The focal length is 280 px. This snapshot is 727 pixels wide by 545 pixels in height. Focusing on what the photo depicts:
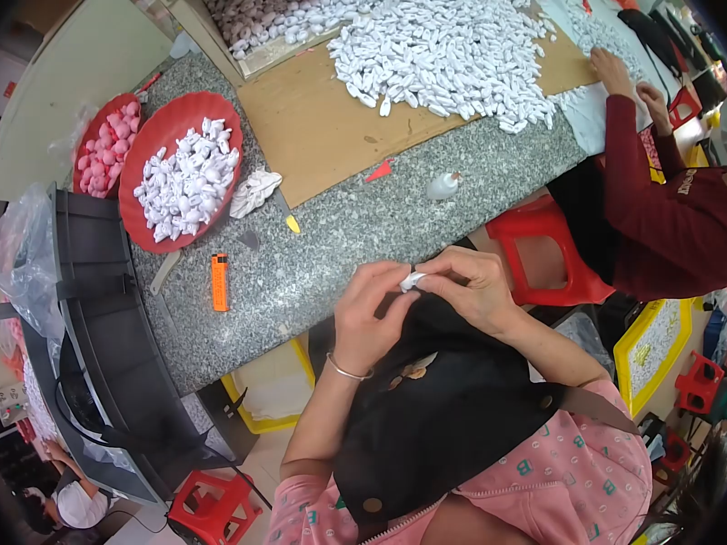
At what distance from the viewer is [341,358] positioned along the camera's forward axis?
29.4cm

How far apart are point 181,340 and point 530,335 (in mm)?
492

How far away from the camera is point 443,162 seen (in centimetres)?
33.9

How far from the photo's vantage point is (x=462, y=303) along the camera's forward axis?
263 millimetres

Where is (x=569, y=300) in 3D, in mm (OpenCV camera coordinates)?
(644, 87, 695)

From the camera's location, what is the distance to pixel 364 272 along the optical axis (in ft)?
0.936

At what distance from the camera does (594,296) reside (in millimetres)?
551

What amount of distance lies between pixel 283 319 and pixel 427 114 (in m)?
0.340

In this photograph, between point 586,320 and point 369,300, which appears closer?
point 369,300

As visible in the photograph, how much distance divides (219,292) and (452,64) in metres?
0.453

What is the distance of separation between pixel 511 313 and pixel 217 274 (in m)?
0.368

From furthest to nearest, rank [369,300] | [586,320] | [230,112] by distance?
[586,320] → [230,112] → [369,300]

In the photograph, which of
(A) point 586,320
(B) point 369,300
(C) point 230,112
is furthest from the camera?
(A) point 586,320

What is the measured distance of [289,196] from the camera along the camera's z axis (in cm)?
34.7

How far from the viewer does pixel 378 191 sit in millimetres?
345

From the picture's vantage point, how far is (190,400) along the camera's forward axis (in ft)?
3.636

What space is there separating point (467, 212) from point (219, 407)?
1246 mm

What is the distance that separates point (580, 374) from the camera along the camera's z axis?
26.5cm

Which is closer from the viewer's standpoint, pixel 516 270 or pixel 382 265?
pixel 382 265

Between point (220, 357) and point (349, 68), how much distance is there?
46.1 cm

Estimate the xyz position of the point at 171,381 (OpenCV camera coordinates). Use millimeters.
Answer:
(-329, 188, 371)

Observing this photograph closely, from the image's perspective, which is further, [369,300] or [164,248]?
[164,248]

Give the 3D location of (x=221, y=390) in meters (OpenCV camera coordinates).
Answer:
(-0.634, 0.534, 1.057)
